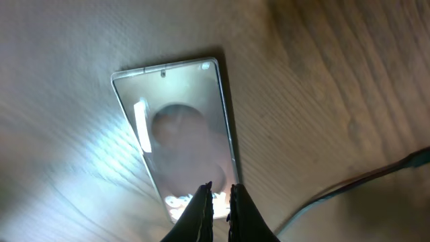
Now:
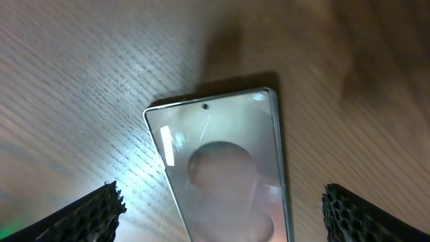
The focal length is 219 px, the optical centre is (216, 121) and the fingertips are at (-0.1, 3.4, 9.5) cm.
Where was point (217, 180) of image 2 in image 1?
[176, 136]
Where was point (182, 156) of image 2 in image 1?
[146, 118]
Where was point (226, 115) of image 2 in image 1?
[180, 82]
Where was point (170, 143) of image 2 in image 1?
[136, 106]
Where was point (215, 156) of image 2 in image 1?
[173, 116]
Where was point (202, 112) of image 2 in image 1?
[160, 79]
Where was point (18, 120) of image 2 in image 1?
out of view
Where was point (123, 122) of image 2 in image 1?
[94, 89]
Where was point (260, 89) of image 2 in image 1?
[207, 59]
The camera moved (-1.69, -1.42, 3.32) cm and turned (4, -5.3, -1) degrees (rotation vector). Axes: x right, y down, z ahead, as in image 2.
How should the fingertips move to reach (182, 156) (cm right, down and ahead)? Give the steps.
Match in image 1: (146, 118)
Lens distortion: small
With the camera's turn undone = (146, 118) rotated by (-4, 5.3, 1) degrees = (168, 132)
Disparity in y = 132 - 156 = -24 px
Pixels from centre = 132 - 121 = 11 px
Depth = (focal length · move down - pixels from centre · move ahead) / disparity = (219 · (-1.42) - 11 · 3.32) / (-24) = (-310.98 - 36.52) / (-24) = -347.5 / (-24) = 14.5 cm
Right of the camera = (x - centre x) · depth / focal length = (182 - 216) · 14.5 / 219 = -2.3 cm
Down from the camera = (y - centre y) · depth / focal length = (156 - 121) · 14.5 / 219 = 2.3 cm
From the fingertips = (right, down, depth) - fingertips = (-2.3, 2.3, 14.5) - (-0.1, 3.4, 9.5) = (-2.2, -1.1, 5.0) cm
Would the fingertips close on that exact spot? no
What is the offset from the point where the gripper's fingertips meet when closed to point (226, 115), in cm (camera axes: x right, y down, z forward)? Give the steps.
Match in image 1: (180, 82)
Lens distortion: small
With the camera's turn undone = (180, 82) rotated by (-4, 5.3, 1) degrees = (201, 98)
Disparity in x = 201 - 226 = -25 px
Pixels from centre = 201 - 216 = -15 px
Depth = (focal length · move right - pixels from centre · move ahead) / disparity = (219 · (-1.69) - (-15) · 3.32) / (-25) = (-370.11 - (-49.8)) / (-25) = -320.31 / (-25) = 12.8 cm
Right of the camera = (x - centre x) · depth / focal length = (226 - 216) · 12.8 / 219 = 0.6 cm
Down from the camera = (y - centre y) · depth / focal length = (115 - 121) · 12.8 / 219 = -0.4 cm
From the fingertips = (right, down, depth) - fingertips = (0.6, -0.4, 12.8) - (-0.1, 3.4, 9.5) = (0.7, -3.8, 3.3) cm
Would the fingertips close on that exact spot? no
